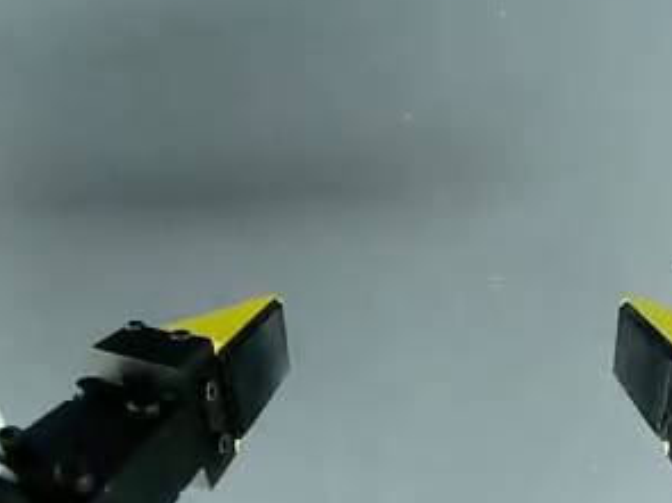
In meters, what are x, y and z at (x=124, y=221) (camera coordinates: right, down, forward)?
(-0.118, -0.010, 0.250)

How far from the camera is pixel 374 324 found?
251mm

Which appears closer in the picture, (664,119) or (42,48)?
(664,119)

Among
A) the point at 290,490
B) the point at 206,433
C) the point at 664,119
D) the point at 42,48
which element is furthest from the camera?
the point at 290,490

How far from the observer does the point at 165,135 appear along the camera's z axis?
0.23m

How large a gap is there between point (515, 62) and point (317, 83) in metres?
0.10

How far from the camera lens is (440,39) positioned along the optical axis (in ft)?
0.69

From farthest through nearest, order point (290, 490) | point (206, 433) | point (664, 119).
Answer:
point (290, 490) → point (664, 119) → point (206, 433)

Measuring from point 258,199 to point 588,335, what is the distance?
0.19 meters

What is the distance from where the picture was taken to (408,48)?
212mm

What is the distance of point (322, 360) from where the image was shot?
260 millimetres

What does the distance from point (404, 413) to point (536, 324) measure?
0.294 ft

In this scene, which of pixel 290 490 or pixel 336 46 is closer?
pixel 336 46

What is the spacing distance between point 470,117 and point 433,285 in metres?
0.09

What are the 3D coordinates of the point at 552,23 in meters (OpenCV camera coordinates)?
(0.105, -0.111, 0.201)

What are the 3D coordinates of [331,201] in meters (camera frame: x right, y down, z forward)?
(-0.002, -0.024, 0.235)

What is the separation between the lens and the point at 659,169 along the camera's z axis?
0.21 m

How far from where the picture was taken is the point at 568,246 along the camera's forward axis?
0.23 meters

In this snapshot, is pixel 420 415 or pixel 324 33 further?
pixel 420 415

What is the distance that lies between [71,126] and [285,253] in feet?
0.47

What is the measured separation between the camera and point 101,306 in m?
0.27

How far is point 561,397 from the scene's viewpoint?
0.26m

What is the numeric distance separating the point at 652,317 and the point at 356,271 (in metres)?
0.17
